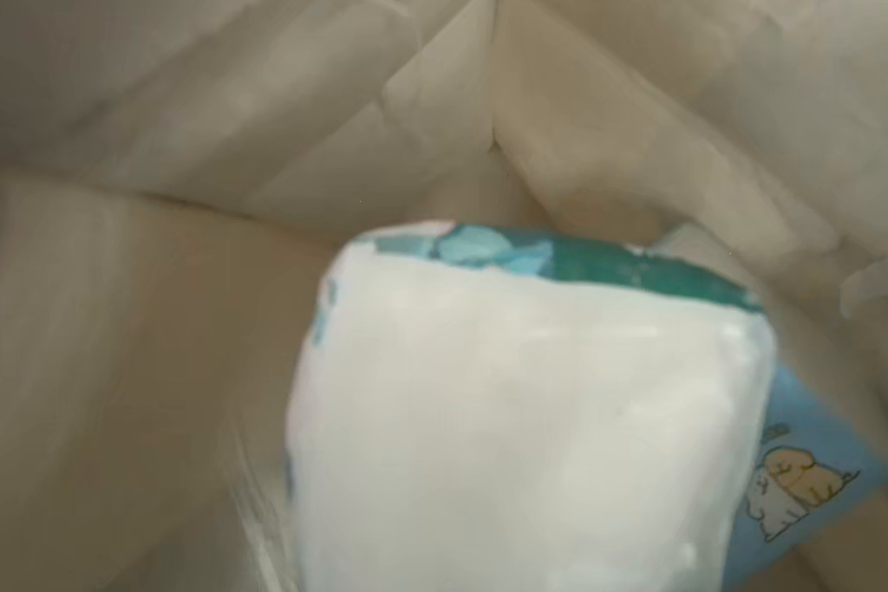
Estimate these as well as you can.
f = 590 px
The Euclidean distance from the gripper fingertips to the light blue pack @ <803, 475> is 14.3cm.
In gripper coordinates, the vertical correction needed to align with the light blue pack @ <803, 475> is 6.7cm down.
